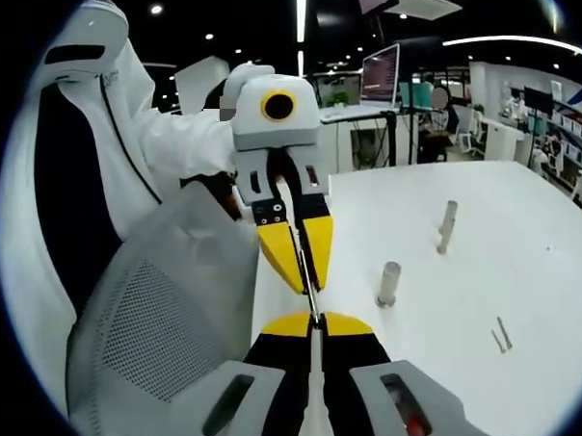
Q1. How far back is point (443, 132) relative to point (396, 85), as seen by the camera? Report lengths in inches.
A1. Depth-wise, point (443, 132) exceeds point (396, 85) by 47.0 inches.

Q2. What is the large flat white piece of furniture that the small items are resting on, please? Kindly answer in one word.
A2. Table

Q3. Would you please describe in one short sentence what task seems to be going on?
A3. Two grippers with yellow tips are handling a thin metal piece together above a white table.

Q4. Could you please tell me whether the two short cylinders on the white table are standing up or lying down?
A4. Standing upright

